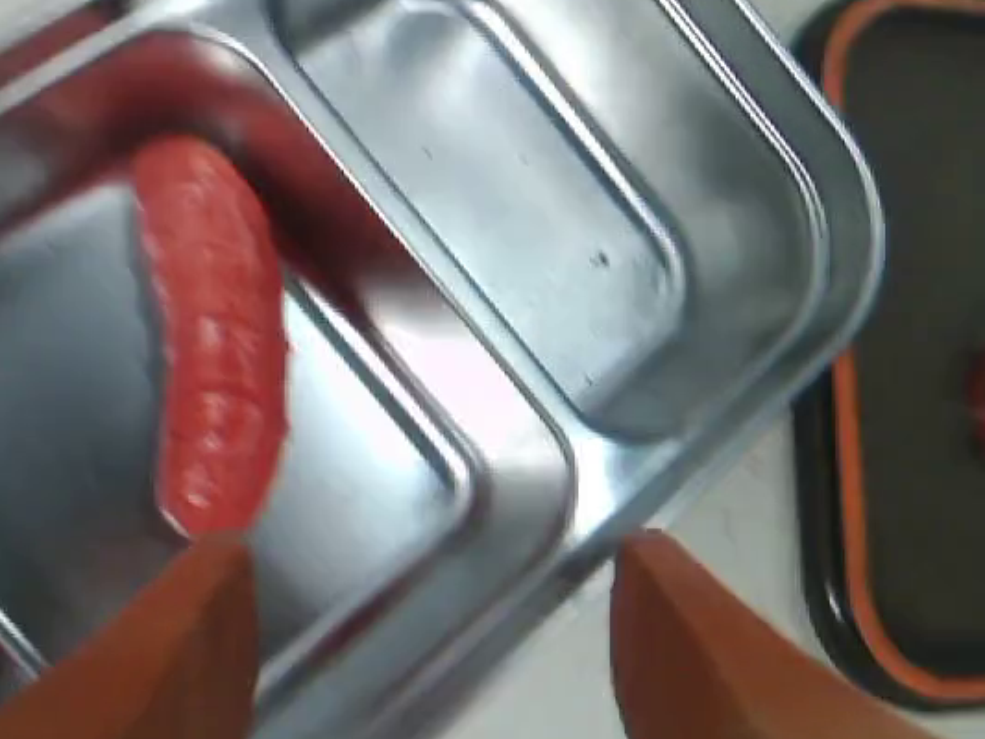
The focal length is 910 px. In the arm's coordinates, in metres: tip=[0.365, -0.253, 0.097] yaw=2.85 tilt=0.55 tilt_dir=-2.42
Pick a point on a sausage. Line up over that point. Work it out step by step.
Sausage: pixel (213, 263)
Where the gripper would land: (296, 532)
Error right in the picture ≈ -0.023 m
Error up in the picture ≈ 0.059 m
Picture right, in the arm's axes = (cos(yaw), sin(yaw)) = (cos(2.85), sin(2.85)) = (-0.958, 0.287)
Picture up, in the arm's axes = (-sin(yaw), cos(yaw)) = (-0.287, -0.958)
Move = error right × picture right + error up × picture up = -0.023 × (-0.958, 0.287) + 0.059 × (-0.287, -0.958) = (0.005, -0.063) m
Target = tip + move = (0.365, -0.253) + (0.005, -0.063) = (0.370, -0.316) m
Length of the move = √(0.005² + (-0.063)²) = 0.063 m
Already lined up (within 0.02 m)? 0.063 ≥ 0.02, so no
